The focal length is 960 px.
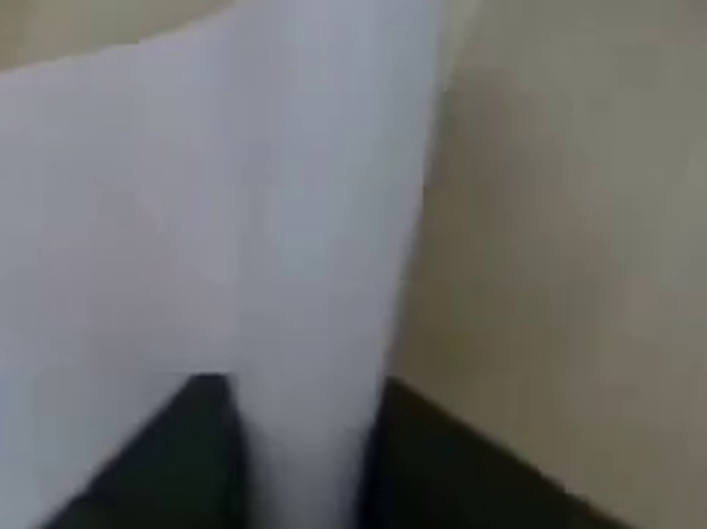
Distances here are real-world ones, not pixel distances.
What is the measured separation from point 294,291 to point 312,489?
19 millimetres

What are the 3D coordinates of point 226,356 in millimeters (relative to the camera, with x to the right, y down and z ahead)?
(-15, 10, 108)

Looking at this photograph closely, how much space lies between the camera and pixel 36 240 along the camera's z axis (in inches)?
4.22

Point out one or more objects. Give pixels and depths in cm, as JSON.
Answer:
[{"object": "loose pale pink sticky note", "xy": [158, 220], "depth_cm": 10.6}]

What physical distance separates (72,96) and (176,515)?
2.20 inches

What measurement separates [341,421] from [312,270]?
0.048 ft

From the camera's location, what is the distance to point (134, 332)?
0.109 meters

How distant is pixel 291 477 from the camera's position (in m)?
0.089

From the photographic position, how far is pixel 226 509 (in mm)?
79

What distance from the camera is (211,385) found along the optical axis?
97 millimetres

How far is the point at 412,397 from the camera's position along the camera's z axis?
95mm

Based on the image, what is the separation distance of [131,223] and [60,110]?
0.050 feet

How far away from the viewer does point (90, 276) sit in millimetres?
108

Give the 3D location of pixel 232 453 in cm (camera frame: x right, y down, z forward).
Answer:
(-1.1, 1.7, 8.6)

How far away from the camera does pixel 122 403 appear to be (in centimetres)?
11.0
